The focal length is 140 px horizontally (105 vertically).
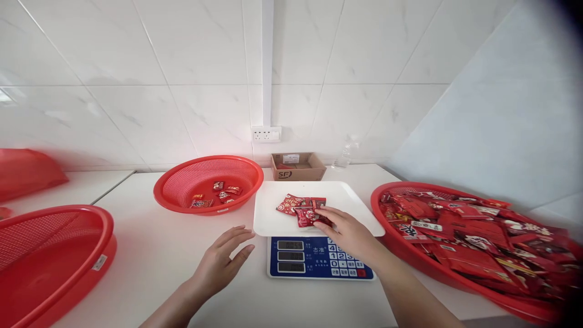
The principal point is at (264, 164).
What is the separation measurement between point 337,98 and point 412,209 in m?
0.498

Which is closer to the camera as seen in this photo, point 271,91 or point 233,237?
point 233,237

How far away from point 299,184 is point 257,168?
16.5 cm

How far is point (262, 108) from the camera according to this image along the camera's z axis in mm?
509

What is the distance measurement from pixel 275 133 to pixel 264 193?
319 mm

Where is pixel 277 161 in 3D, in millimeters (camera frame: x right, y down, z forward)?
(62, -21, 683)

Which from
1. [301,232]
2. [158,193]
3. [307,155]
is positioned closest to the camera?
[301,232]

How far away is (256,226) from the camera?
0.339 m

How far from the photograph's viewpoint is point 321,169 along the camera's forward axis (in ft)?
1.850

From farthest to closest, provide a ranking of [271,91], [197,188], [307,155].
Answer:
[307,155], [197,188], [271,91]

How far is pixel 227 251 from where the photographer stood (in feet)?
0.809

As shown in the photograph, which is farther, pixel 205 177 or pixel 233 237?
pixel 205 177

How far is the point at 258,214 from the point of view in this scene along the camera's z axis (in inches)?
14.48

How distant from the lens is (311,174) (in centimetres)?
57.3

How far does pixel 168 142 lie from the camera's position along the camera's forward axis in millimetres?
610

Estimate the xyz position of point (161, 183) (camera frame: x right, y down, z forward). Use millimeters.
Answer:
(-331, 79, 463)

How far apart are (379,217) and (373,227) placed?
0.041 meters

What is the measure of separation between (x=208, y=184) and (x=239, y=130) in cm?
31.7

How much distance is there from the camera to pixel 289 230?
1.099 feet

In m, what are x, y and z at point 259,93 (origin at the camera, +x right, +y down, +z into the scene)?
(-0.014, -0.312, 0.474)

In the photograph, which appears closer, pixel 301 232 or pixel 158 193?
pixel 301 232

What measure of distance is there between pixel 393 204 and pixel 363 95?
48.9 cm

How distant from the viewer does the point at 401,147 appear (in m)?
0.661
